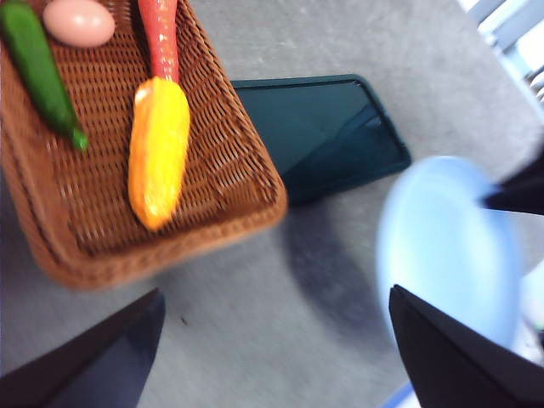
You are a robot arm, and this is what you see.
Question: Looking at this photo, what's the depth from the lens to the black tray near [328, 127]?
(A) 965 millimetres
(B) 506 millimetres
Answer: (B)

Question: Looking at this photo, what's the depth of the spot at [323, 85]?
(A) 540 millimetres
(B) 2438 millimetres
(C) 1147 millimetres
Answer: (A)

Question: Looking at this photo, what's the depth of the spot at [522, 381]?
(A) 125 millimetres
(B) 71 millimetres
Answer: (B)

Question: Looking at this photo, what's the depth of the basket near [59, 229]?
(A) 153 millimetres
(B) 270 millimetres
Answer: (B)

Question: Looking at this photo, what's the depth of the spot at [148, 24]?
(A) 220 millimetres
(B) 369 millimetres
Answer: (B)

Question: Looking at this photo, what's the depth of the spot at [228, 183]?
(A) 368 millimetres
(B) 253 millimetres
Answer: (A)

